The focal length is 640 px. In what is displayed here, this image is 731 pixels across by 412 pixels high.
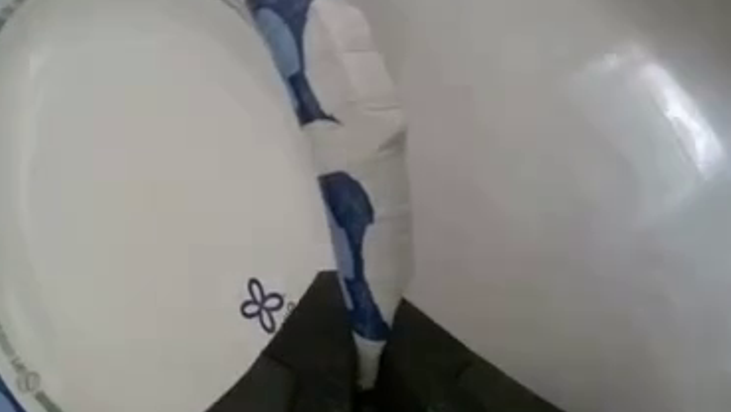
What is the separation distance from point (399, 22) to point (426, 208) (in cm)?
8.9

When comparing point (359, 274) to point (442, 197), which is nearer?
point (359, 274)

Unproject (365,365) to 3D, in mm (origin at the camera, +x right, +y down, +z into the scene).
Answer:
(0, 20, 83)

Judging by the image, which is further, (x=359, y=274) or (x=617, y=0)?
(x=617, y=0)

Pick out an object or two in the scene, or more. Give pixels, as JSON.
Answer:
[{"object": "held bowl", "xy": [107, 189]}]

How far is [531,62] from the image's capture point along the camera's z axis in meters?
0.291

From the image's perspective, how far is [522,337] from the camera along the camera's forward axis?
0.954 ft

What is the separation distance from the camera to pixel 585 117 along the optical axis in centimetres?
28.5

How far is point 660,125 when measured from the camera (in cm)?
27.7

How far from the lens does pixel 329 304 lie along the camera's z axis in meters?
0.092

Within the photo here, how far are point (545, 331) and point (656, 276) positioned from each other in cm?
5.0

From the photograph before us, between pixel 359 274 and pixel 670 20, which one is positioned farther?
pixel 670 20

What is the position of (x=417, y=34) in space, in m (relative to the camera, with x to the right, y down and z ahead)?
(0.023, -0.081, 0.304)

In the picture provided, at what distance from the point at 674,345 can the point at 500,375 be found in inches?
9.23

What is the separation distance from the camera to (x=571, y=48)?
28.7cm

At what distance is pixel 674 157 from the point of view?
0.276 metres

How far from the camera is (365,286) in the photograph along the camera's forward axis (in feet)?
0.276

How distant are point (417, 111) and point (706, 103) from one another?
0.116 meters
